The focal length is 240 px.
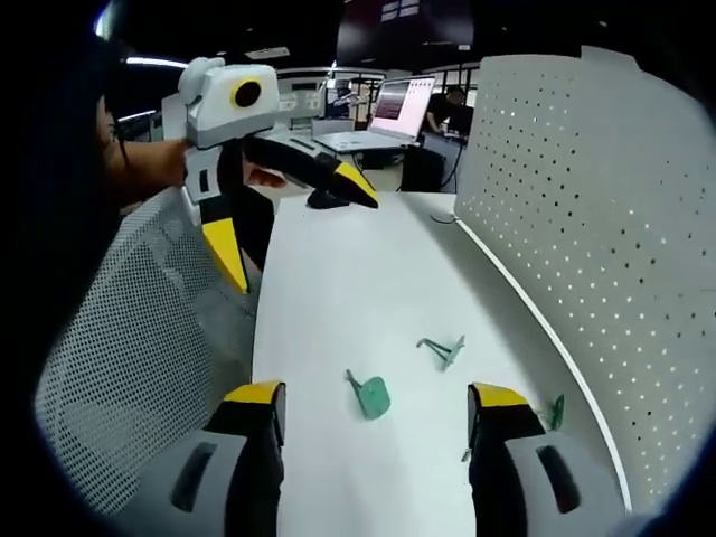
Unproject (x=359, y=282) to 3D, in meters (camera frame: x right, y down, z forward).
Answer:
(-0.017, 0.010, 0.319)

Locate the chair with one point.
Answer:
(134, 358)

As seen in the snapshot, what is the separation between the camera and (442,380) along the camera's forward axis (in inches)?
8.41

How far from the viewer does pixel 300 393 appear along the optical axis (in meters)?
0.194

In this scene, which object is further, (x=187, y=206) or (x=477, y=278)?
(x=477, y=278)

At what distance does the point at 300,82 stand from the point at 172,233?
20.224 feet

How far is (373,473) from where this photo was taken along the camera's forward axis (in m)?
0.141

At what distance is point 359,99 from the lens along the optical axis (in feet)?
11.853

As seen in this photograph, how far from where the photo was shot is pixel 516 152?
282 mm

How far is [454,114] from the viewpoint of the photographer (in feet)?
7.590

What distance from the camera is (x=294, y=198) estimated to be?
0.527m

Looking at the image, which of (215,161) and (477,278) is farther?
(477,278)

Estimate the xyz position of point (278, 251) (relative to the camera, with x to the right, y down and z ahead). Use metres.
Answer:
(-0.152, -0.038, 0.361)

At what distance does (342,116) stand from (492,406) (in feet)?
16.574

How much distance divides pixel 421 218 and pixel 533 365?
0.360m

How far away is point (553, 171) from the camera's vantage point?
22.3 cm

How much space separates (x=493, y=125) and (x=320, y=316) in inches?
16.22

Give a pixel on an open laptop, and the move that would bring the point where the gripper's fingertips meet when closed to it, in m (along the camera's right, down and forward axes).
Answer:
[392, 118], offset (0.059, -0.609, 0.575)

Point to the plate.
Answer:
(582, 201)

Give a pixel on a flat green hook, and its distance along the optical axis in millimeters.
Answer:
(369, 401), 174 millimeters

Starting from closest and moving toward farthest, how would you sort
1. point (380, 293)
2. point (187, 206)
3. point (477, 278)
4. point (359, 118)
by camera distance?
point (187, 206) < point (380, 293) < point (477, 278) < point (359, 118)
